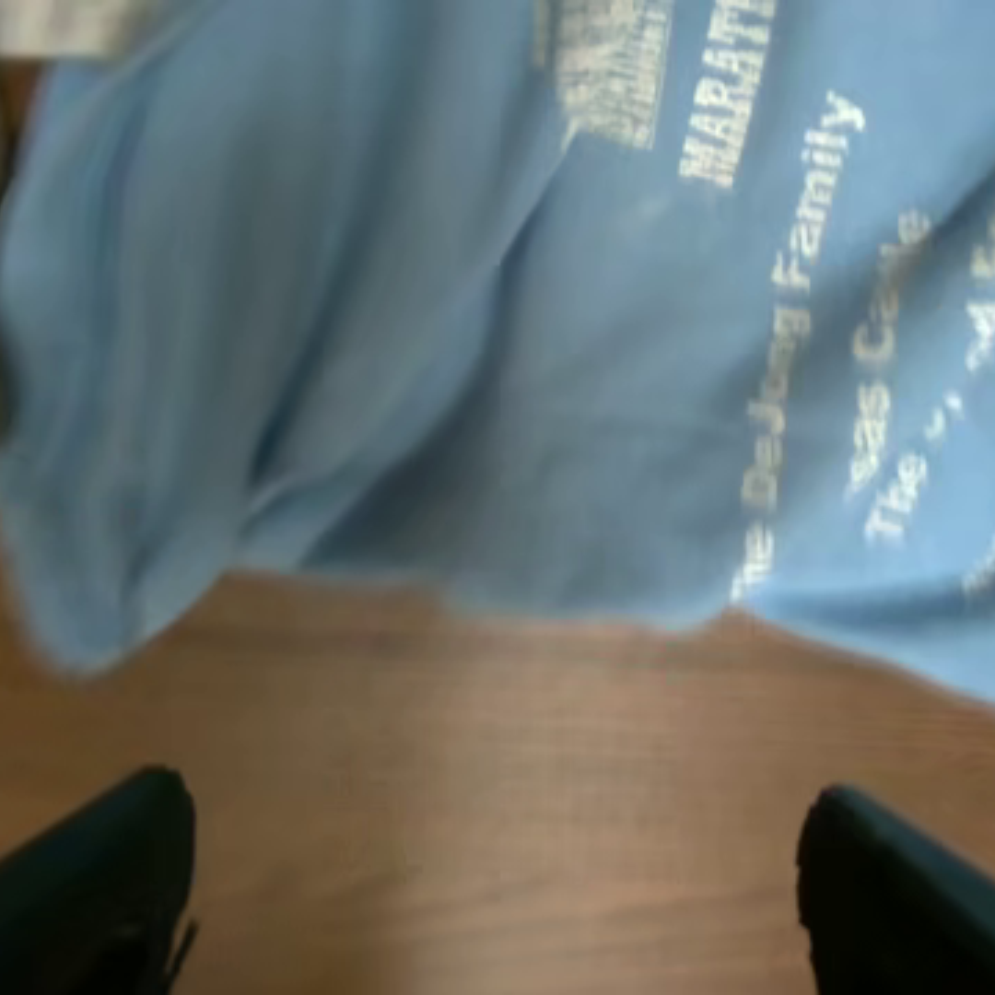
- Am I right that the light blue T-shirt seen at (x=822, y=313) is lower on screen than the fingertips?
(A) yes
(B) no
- B
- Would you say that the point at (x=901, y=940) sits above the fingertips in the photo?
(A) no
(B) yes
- A
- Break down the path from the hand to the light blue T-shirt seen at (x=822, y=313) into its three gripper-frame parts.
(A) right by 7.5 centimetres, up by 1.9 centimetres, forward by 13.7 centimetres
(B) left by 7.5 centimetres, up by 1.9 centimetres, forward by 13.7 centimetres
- A
